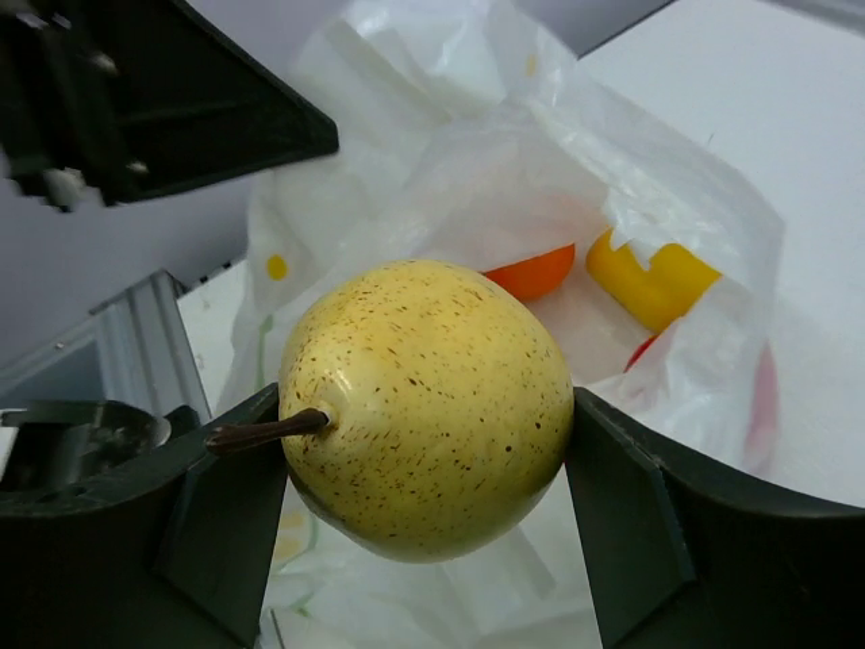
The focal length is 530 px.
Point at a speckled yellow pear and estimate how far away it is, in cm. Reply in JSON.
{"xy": [426, 407], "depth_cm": 10.1}
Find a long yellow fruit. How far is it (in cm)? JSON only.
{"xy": [652, 283], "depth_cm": 34.5}
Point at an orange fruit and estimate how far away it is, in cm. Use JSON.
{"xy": [534, 271], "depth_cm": 38.1}
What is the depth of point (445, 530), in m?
0.105
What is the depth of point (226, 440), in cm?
9.3
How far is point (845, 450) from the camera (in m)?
0.312
